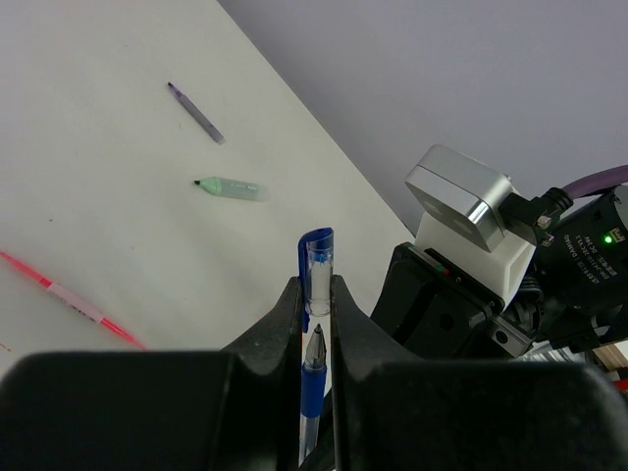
- the spot at pixel (x=296, y=214) rearward offset from the spot at pixel (x=446, y=298): 37.7 centimetres
- the spot at pixel (x=607, y=27) compared to the spot at pixel (x=320, y=266), nearer: the spot at pixel (x=320, y=266)
- the spot at pixel (x=416, y=265) depth: 19.7 centimetres
- estimated depth of the spot at pixel (x=60, y=233): 33.9 centimetres
- 3D distance between the spot at pixel (x=416, y=265) and the spot at pixel (x=607, y=27): 57.7 centimetres
- measured depth of the spot at pixel (x=533, y=148): 64.5 centimetres
- est. distance the spot at pixel (x=60, y=233) to the spot at pixel (x=320, y=266): 30.8 centimetres
